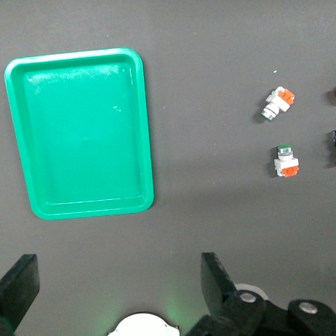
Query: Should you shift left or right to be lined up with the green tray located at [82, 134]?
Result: left
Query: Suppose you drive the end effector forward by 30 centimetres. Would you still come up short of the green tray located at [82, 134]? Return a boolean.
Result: true
